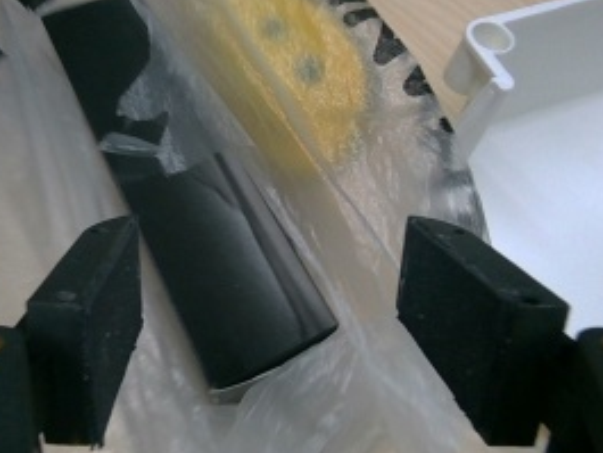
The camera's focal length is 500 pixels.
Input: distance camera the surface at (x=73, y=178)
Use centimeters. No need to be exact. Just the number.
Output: 23
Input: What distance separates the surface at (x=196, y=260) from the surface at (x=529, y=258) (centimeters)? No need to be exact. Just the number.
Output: 17
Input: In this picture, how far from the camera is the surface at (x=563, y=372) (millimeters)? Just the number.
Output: 73
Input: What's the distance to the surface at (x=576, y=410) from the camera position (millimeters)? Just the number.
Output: 70
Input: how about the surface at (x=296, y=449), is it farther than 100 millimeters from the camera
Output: yes
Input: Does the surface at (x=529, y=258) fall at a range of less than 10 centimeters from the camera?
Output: no
